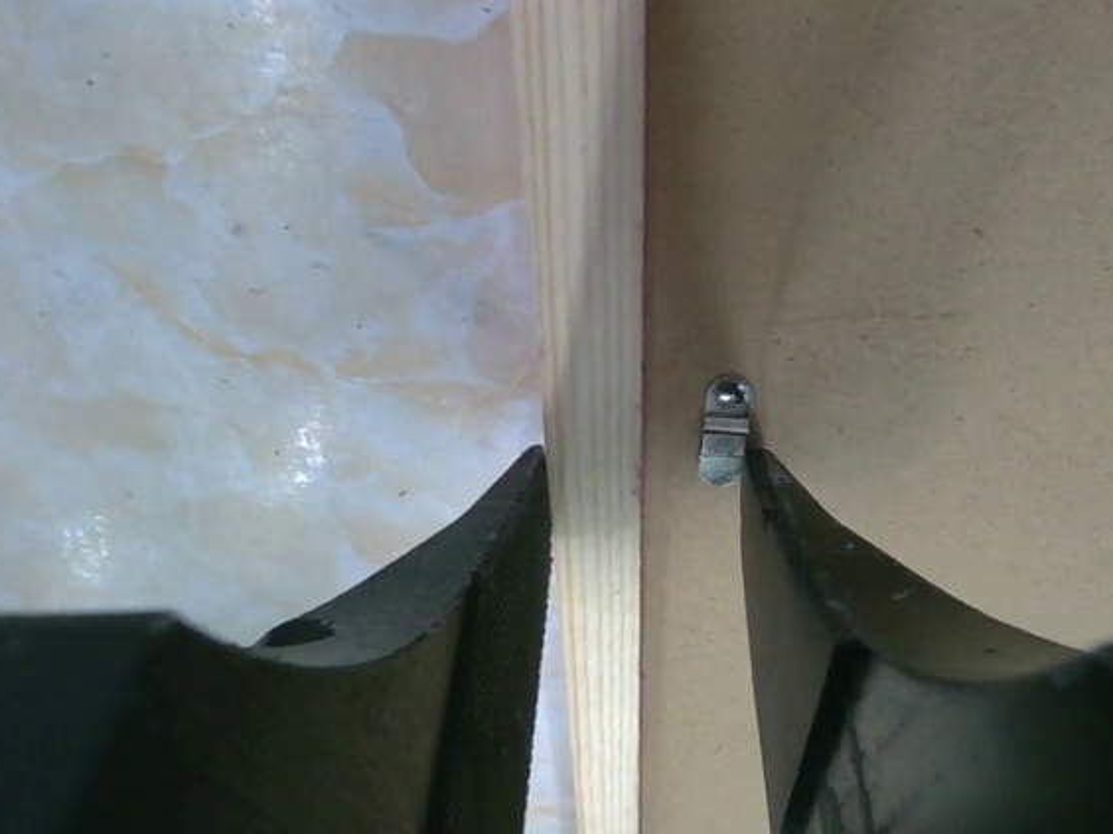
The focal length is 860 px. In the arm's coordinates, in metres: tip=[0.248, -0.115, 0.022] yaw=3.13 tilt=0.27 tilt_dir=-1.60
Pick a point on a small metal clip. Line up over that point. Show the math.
Small metal clip: at (725, 434)
Going straight down, the gripper lands at: (649, 436)
Error right in the picture ≈ 0.014 m
Error up in the picture ≈ 0.000 m
Picture right, in the arm's axes = (cos(yaw), sin(yaw)) = (cos(3.13), sin(3.13)) = (-1.000, 0.012)
Picture up, in the arm's axes = (-sin(yaw), cos(yaw)) = (-0.012, -1.000)
Move = error right × picture right + error up × picture up = 0.014 × (-1.000, 0.012) + 0.000 × (-0.012, -1.000) = (-0.014, 0.000) m
Goal = tip + move = (0.248, -0.115) + (-0.014, 0.000) = (0.234, -0.115) m
Length of the move = √((-0.014)² + 0.000²) = 0.014 m
Lined up already (within 0.02 m)? 0.014 < 0.02, so yes
